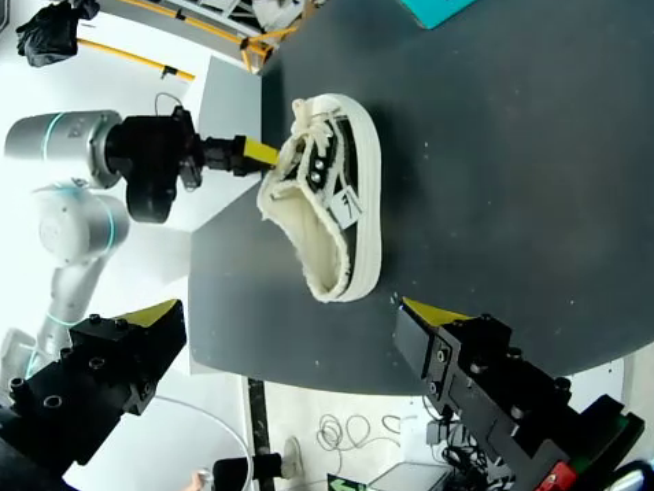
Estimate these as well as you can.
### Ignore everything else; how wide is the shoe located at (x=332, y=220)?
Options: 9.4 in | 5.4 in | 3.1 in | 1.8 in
5.4 in

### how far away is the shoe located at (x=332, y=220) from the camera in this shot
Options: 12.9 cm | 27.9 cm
27.9 cm

